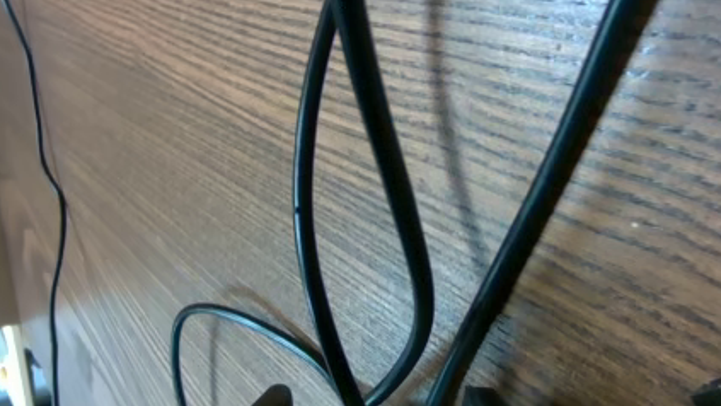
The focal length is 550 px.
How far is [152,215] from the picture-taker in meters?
0.237

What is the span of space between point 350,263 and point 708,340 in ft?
0.259

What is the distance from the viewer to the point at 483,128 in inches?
3.79

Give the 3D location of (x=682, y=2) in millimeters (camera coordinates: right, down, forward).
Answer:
(41, -26, 69)

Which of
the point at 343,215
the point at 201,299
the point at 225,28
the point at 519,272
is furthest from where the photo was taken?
the point at 201,299

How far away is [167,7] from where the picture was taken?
190 mm

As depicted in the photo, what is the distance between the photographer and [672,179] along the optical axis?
0.239 ft

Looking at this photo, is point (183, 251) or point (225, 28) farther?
point (183, 251)

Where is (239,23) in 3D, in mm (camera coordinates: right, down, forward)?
(-33, -50, 154)

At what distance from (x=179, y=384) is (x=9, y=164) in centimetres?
38.0

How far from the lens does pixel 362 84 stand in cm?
7.8

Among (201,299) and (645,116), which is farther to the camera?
(201,299)

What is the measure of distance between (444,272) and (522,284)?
0.061 feet

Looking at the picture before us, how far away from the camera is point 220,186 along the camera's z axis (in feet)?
0.594

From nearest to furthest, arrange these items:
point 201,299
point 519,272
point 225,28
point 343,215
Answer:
point 519,272
point 343,215
point 225,28
point 201,299

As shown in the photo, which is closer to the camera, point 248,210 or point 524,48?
point 524,48

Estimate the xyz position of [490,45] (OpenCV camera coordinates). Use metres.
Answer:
(0.022, -0.026, 0.092)

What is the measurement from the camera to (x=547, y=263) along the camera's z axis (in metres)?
0.091

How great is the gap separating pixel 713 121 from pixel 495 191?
0.037 m

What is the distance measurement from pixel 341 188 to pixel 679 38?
3.09 inches

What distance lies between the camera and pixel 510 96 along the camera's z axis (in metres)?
0.091

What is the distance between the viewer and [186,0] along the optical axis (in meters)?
0.177

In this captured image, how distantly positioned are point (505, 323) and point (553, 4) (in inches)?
2.16
